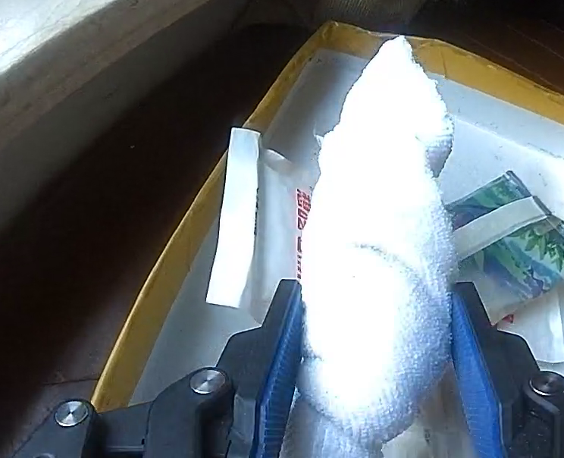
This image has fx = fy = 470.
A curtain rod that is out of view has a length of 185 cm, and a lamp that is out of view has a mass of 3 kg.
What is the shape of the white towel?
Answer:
The white towel is bundled into a long, roughly cylindrical shape that tapers toward its far end.
Let me know whether the spot at pixel x=124, y=73 is farther from the camera than 0.3m. Reply YES or NO.
Answer:
NO
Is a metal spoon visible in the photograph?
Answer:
No, a metal spoon is not visible in the photograph.
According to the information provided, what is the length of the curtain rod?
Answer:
The length of the curtain rod is 185 cm.
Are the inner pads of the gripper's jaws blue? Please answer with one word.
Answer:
Yes
Give me the depth of the white towel at x=383, y=255. (in m) No need to be exact.
Answer:
0.11
